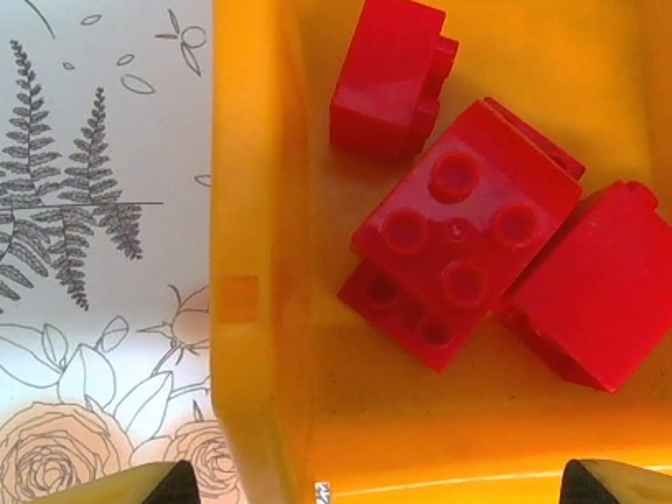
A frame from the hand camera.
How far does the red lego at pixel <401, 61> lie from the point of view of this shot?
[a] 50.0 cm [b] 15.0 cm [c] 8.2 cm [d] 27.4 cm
[b]
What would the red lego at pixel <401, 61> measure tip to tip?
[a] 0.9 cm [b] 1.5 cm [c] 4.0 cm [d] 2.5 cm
[c]
